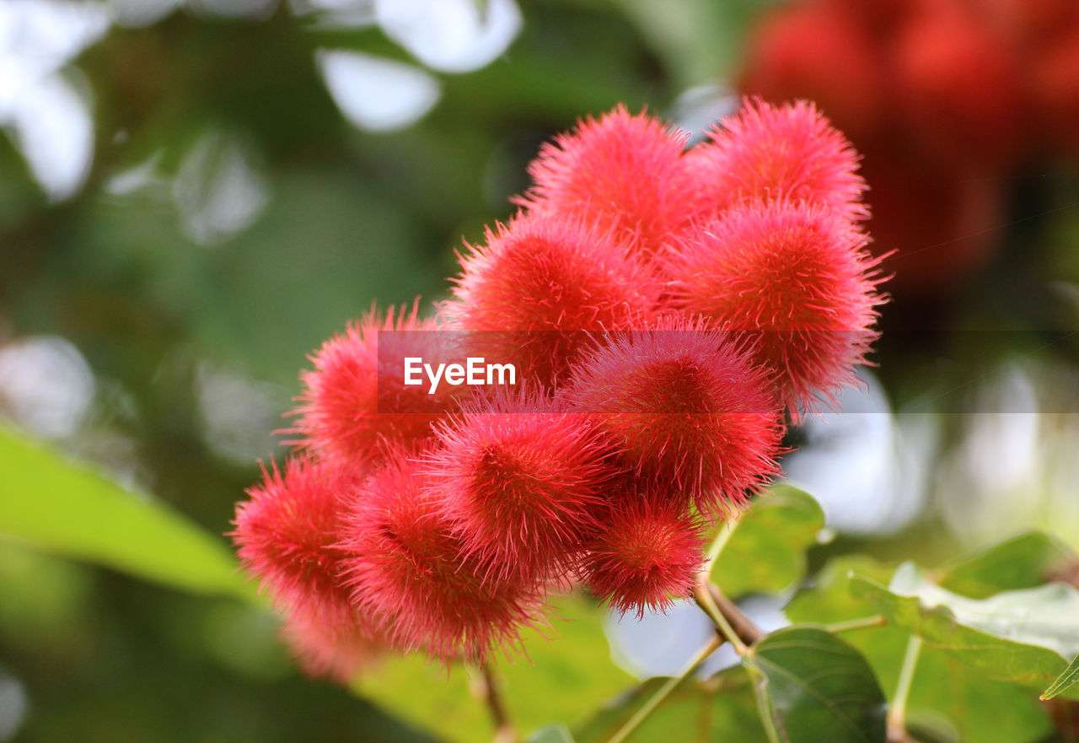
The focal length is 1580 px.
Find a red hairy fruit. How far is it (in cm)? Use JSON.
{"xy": [786, 292], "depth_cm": 28.9}
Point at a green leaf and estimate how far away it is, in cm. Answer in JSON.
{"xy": [1008, 566], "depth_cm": 43.2}
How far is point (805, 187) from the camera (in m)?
0.312
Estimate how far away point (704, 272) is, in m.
0.293
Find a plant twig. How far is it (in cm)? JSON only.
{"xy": [727, 616], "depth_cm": 34.6}
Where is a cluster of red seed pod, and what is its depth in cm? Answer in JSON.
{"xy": [593, 404], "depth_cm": 27.8}
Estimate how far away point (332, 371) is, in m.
0.312
